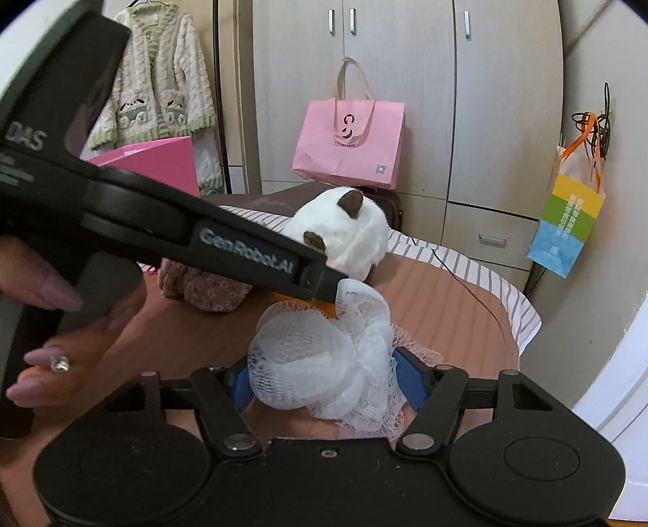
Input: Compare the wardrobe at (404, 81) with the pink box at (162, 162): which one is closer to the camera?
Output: The pink box
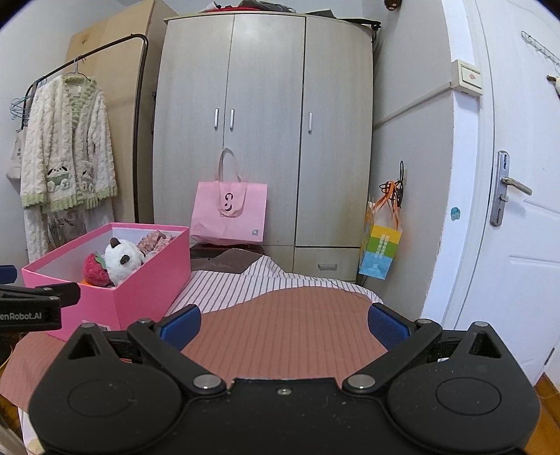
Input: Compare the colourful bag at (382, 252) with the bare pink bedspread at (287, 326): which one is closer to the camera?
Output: The bare pink bedspread
